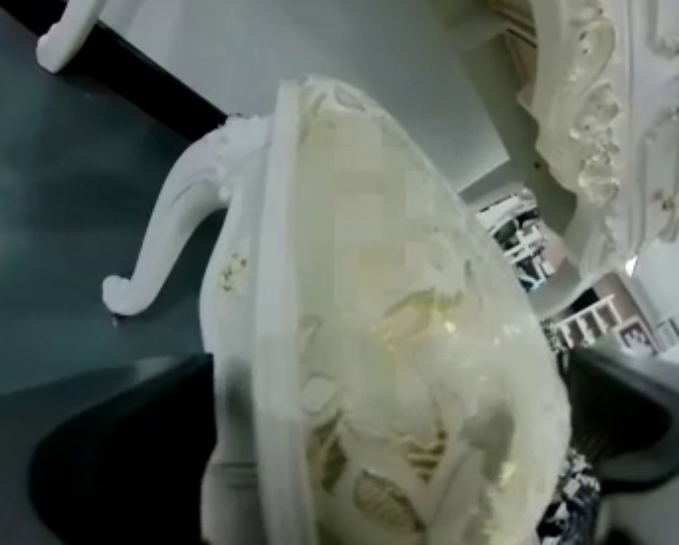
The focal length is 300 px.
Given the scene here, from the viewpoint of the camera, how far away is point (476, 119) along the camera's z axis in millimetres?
579

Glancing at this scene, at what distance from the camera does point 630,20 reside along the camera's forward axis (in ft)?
0.301

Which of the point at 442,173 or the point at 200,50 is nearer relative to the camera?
the point at 200,50

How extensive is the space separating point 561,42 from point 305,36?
1.500 ft

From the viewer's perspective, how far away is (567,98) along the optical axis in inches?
5.84

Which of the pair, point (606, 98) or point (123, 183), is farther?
point (123, 183)

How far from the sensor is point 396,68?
1.563 feet

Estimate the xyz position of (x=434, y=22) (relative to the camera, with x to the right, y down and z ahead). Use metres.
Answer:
(0.154, -0.435, 0.389)

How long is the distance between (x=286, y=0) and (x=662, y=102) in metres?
0.544

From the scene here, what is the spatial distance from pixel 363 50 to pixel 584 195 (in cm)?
44.7

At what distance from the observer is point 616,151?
0.635 ft

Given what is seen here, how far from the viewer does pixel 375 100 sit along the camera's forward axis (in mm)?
539

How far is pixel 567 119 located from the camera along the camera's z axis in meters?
0.165

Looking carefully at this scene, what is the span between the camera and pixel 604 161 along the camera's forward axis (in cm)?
20.2

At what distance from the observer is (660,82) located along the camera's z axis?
5.19 inches

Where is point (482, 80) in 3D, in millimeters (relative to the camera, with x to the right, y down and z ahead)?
(257, -350, 432)

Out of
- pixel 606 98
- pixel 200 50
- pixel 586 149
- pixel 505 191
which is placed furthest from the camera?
pixel 505 191

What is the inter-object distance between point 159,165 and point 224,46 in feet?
0.812

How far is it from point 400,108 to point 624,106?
0.470 m

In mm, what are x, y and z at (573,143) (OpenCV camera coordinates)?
(192, -101, 184)

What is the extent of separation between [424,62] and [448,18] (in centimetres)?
13.1

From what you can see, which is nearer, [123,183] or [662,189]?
[662,189]

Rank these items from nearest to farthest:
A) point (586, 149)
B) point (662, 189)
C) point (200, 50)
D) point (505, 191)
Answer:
point (586, 149)
point (662, 189)
point (200, 50)
point (505, 191)
